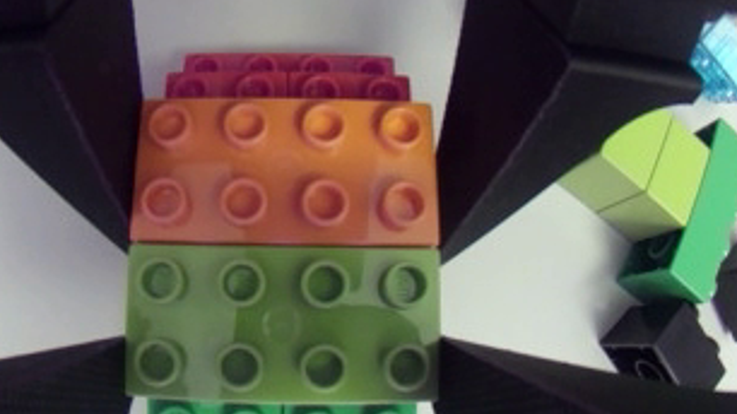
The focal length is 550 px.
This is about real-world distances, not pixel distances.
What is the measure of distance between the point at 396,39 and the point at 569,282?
0.331 feet

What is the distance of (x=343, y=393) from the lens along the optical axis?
11.3cm

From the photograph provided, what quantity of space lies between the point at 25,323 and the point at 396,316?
0.117 metres

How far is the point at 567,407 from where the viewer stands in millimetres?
66

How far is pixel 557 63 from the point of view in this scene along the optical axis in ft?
0.269

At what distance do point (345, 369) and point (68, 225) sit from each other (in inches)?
4.04

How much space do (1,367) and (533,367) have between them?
0.280 ft

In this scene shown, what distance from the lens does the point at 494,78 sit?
10.4cm

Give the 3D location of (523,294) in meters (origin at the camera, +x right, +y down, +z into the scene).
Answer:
(0.051, 0.028, 0.171)

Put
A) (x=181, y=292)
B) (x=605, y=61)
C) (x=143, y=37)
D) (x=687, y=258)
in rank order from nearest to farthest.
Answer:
1. (x=605, y=61)
2. (x=181, y=292)
3. (x=687, y=258)
4. (x=143, y=37)

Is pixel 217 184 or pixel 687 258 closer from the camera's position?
pixel 217 184

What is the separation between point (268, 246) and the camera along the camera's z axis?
11.8 cm

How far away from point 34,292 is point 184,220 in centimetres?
7.5

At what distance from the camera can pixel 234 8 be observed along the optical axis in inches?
7.02

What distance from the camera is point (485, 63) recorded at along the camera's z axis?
0.108m

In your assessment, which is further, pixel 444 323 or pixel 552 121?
pixel 444 323

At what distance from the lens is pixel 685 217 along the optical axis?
0.152 metres

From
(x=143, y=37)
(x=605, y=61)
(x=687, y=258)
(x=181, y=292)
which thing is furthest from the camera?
(x=143, y=37)

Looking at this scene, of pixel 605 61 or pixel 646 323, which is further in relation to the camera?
pixel 646 323

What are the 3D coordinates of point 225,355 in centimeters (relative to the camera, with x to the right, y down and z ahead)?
(-2.9, 3.1, 10.9)

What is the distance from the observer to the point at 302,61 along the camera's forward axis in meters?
0.163

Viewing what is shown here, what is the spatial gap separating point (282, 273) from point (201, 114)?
0.136ft

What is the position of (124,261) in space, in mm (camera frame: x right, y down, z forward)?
(-74, 17, 155)
